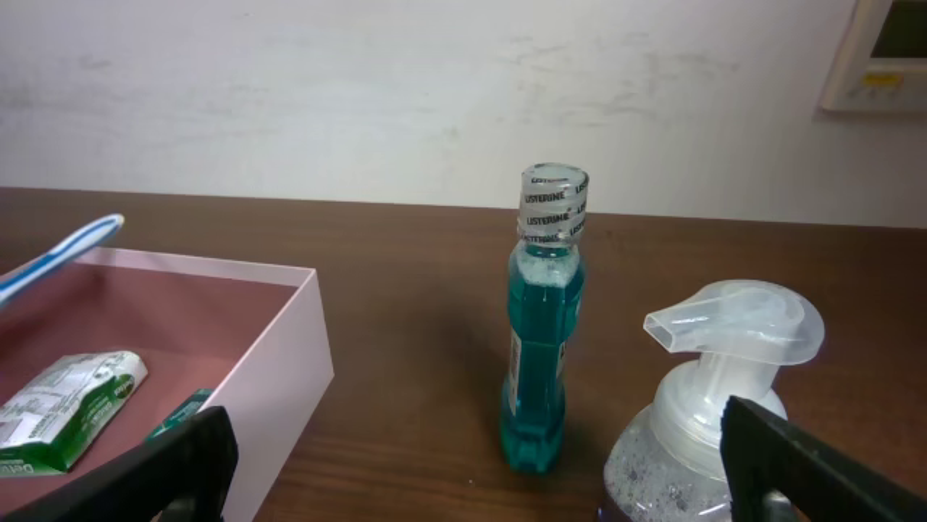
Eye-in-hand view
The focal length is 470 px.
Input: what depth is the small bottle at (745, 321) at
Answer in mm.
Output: Somewhere near 139 mm.
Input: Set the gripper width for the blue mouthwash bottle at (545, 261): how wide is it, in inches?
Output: Around 1.3 in, I'd say.
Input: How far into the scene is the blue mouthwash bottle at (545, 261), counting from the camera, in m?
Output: The camera is 0.216 m from the blue mouthwash bottle at (545, 261).
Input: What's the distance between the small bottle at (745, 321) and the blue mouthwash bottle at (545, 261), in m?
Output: Best guess: 0.092 m.
